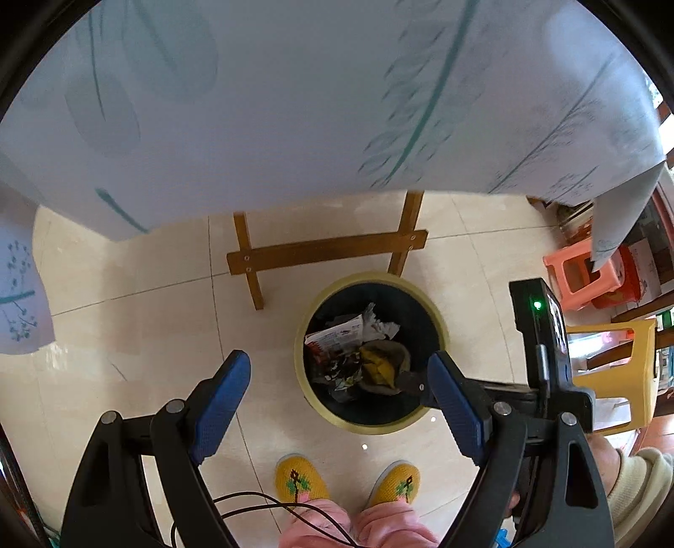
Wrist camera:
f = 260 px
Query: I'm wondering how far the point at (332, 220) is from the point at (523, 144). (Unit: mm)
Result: 614
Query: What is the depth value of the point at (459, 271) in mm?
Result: 712
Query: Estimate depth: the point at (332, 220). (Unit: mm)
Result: 690
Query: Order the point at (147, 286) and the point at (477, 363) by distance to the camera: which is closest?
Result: point at (147, 286)
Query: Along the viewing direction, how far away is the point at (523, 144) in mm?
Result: 95
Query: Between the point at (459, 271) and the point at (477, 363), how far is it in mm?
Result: 276
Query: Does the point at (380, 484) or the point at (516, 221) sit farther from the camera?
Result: point at (516, 221)
